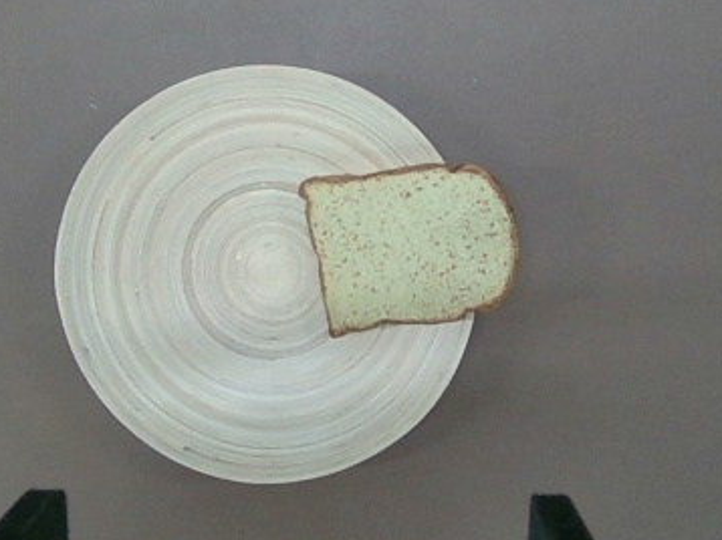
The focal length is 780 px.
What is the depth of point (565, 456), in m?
0.60
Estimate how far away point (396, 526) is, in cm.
61.0
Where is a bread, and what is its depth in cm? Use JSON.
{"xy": [414, 244], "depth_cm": 53.5}
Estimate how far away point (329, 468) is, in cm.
56.4
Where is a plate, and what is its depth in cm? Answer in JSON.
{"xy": [186, 264], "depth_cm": 57.6}
